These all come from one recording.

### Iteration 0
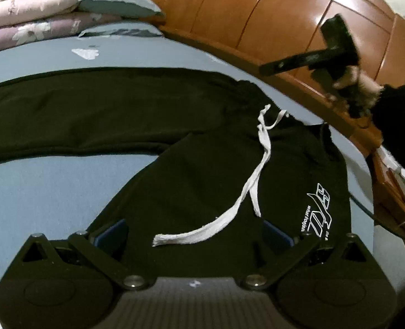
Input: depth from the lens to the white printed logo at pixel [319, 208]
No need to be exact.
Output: 23 cm.
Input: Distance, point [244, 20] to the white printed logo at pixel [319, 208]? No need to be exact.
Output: 77 cm.
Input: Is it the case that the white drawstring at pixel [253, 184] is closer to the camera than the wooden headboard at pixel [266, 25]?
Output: Yes.
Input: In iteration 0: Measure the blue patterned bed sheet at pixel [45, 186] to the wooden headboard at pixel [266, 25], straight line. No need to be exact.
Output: 82 cm.
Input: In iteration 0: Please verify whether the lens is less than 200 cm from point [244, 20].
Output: Yes.

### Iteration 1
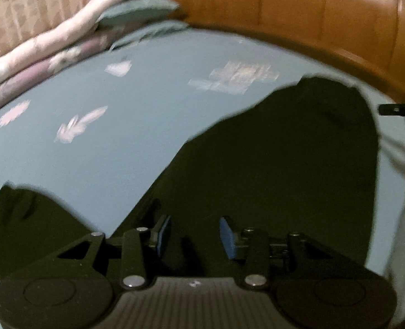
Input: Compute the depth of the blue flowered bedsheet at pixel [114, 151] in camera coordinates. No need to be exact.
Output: 29 cm.
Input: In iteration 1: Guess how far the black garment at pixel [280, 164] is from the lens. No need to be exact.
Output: 25 cm.
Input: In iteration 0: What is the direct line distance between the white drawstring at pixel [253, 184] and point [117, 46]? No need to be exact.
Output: 62 cm.
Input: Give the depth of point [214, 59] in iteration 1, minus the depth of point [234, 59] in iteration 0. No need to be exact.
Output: -17 cm.
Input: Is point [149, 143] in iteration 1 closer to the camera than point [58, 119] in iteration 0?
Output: No.
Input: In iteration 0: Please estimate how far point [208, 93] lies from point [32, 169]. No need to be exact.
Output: 31 cm.
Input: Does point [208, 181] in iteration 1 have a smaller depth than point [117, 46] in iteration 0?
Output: Yes.
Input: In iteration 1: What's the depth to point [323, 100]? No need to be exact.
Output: 30 cm.
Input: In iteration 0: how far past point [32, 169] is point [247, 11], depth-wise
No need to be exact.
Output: 50 cm.
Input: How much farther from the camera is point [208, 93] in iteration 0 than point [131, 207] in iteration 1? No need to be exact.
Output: 15 cm.
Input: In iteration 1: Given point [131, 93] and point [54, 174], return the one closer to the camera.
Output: Point [54, 174].
